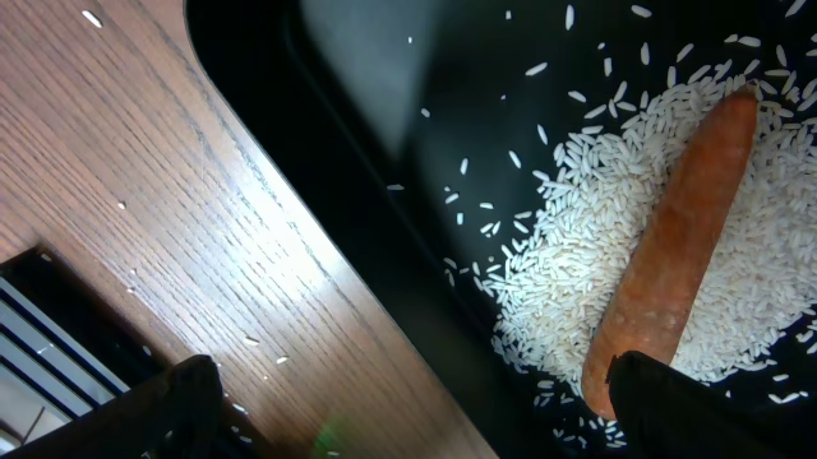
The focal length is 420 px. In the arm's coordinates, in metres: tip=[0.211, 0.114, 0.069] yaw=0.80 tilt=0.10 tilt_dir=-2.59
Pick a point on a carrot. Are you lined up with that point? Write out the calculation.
Carrot: at (651, 304)
Going straight down, the gripper lands at: (429, 233)
Gap right in the picture ~ 0.079 m
Gap up in the picture ~ -0.011 m
Picture right, in the arm's axes = (cos(yaw), sin(yaw)) = (cos(0.80), sin(0.80)) = (0.697, 0.717)
Picture up, in the arm's axes = (-sin(yaw), cos(yaw)) = (-0.717, 0.697)
Move = gap right * picture right + gap up * picture up = 0.079 * (0.697, 0.717) + (-0.011) * (-0.717, 0.697) = (0.063, 0.049) m
Goal = tip + move = (0.211, 0.114) + (0.063, 0.049) = (0.274, 0.163) m
Length of the move = sqrt(0.063**2 + 0.049**2) = 0.080 m
Lined up (within 0.02 m)? 0.080 >= 0.02, so no
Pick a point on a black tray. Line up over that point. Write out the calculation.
Black tray: at (324, 78)
Going straight down, the gripper lands at: (429, 233)
Gap right in the picture ~ -0.039 m
Gap up in the picture ~ 0.059 m
Picture right, in the arm's axes = (cos(yaw), sin(yaw)) = (cos(0.80), sin(0.80)) = (0.697, 0.717)
Picture up, in the arm's axes = (-sin(yaw), cos(yaw)) = (-0.717, 0.697)
Move = gap right * picture right + gap up * picture up = -0.039 * (0.697, 0.717) + 0.059 * (-0.717, 0.697) = (-0.069, 0.013) m
Goal = tip + move = (0.211, 0.114) + (-0.069, 0.013) = (0.142, 0.127) m
Length of the move = sqrt((-0.069)**2 + 0.013**2) = 0.070 m
Already lined up (within 0.02 m)? 0.070 >= 0.02, so no
